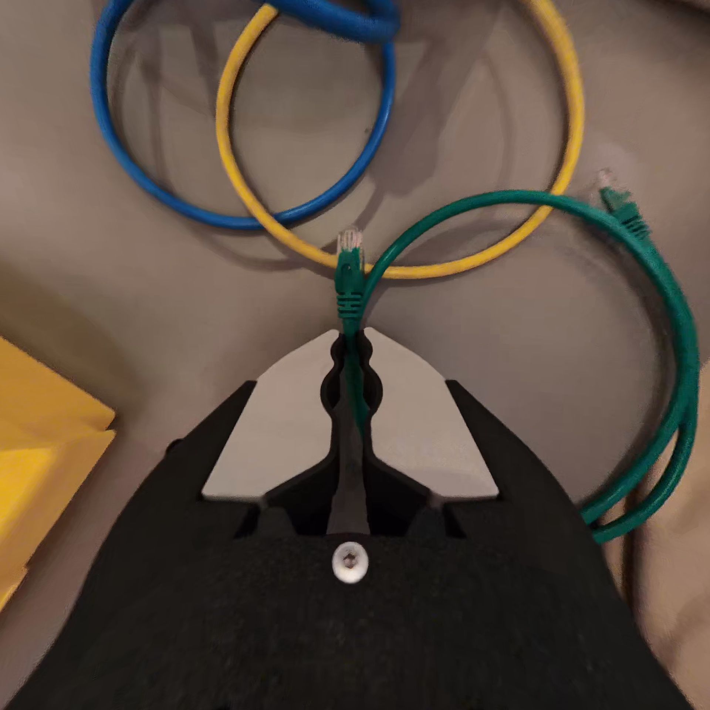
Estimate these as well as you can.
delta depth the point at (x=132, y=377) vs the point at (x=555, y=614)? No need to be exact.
10cm
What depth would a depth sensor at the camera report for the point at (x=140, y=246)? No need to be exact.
15cm
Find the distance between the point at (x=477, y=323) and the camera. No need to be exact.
15cm
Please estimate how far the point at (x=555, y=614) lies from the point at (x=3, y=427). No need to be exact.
15cm
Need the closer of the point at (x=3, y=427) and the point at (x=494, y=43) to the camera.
the point at (x=3, y=427)
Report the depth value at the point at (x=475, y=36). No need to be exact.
16cm
